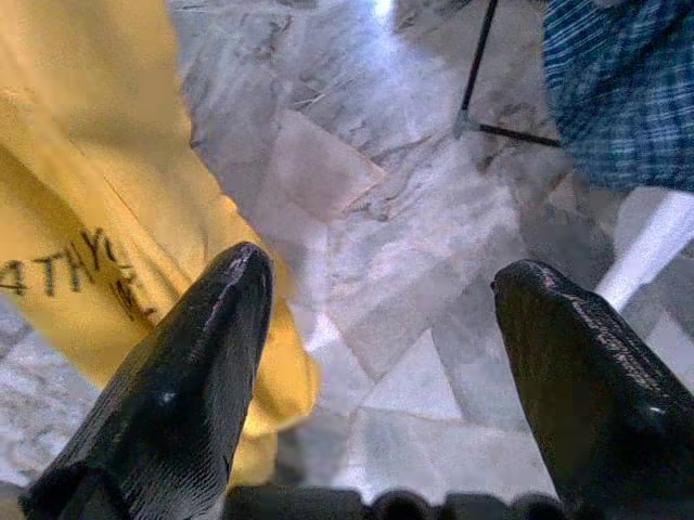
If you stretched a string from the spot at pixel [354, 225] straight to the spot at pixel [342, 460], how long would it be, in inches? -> 17.8
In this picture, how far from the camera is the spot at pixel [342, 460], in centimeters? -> 69.6
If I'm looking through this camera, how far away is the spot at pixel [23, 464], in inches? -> 27.6
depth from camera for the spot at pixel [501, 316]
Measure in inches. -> 4.0
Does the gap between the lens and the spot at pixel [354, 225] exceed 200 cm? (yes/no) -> no
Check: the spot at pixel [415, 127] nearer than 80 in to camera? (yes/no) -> yes
